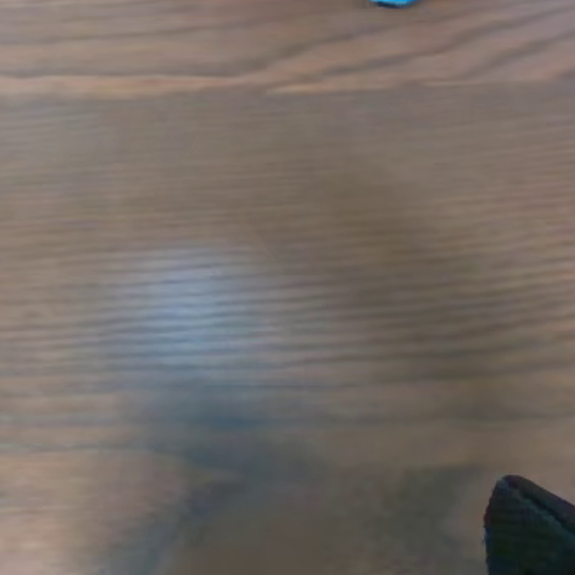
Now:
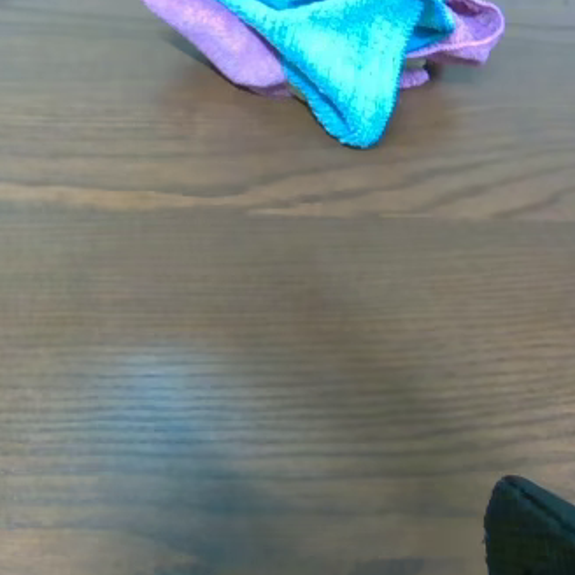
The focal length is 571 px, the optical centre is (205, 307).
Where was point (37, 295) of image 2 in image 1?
[38, 200]
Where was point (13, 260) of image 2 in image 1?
[8, 163]
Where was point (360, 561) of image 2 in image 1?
[408, 471]
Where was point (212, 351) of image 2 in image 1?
[236, 251]
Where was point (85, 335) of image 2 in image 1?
[93, 241]
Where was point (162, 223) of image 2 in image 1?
[171, 110]
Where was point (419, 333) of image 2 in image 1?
[471, 218]
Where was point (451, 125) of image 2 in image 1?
out of view
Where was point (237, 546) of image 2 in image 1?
[273, 460]
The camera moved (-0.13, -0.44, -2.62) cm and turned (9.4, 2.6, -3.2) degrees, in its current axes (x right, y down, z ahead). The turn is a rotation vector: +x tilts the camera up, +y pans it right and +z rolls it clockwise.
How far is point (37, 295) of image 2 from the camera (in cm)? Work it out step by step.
Same point in image 1: (38, 200)
Lens distortion: small
Corrected for the turn = (38, 200) rotated by (-9.4, -2.6, 3.2) degrees = (16, 284)
Disparity in x = 16 - 37 = -21 px
Pixels from centre = 16 - 205 = -189 px
Depth = (focal length * move right - pixels from centre * move ahead) / disparity = (571 * (-0.13) - (-189) * (-2.62)) / (-21) = (-74.23 - 495.18) / (-21) = -569.41 / (-21) = 27.1 cm
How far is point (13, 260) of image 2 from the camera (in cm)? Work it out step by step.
Same point in image 1: (8, 163)
Lens distortion: small
Corrected for the turn = (8, 163) rotated by (-9.4, -2.6, 3.2) degrees = (-10, 247)
Disparity in x = -10 - 13 = -23 px
Pixels from centre = -10 - 205 = -215 px
Depth = (focal length * move right - pixels from centre * move ahead) / disparity = (571 * (-0.13) - (-215) * (-2.62)) / (-23) = (-74.23 - 563.3) / (-23) = -637.53 / (-23) = 27.7 cm
